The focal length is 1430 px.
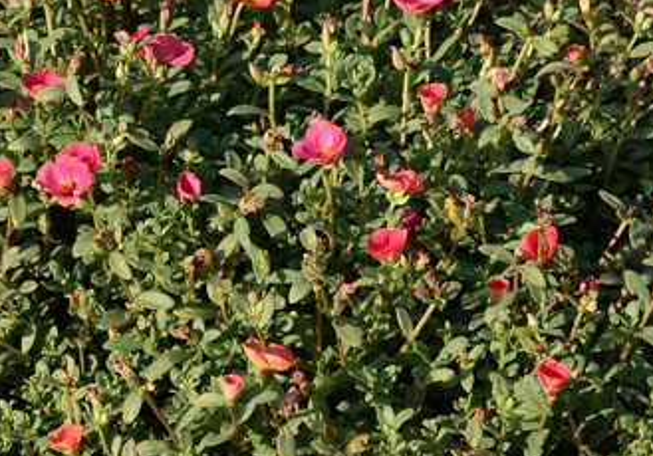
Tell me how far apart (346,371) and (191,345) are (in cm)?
30

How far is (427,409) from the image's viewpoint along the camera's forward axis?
281 cm

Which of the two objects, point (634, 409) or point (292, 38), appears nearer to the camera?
point (634, 409)

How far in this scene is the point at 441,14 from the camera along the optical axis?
3.63 metres

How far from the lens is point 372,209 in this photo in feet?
9.75

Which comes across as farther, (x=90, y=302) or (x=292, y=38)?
(x=292, y=38)

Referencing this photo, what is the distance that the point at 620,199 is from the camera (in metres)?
3.20

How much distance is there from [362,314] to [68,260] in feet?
2.02

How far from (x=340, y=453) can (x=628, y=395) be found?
0.60 metres

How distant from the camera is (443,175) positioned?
9.74 ft

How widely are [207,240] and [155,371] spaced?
37 centimetres

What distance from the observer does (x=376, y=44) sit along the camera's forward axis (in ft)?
10.8

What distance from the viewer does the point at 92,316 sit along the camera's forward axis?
9.12 ft

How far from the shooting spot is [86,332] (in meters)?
2.83

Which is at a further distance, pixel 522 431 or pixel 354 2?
pixel 354 2

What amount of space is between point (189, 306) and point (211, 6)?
887 millimetres

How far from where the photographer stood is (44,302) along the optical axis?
9.72ft

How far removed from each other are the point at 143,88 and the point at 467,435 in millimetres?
1048

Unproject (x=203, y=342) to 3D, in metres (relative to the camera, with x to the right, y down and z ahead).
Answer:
(-0.23, 0.21, 2.67)

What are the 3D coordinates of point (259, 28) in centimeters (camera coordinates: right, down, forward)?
(-15, -44, 322)

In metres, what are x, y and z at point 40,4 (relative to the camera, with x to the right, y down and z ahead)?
(-0.66, -0.52, 3.29)
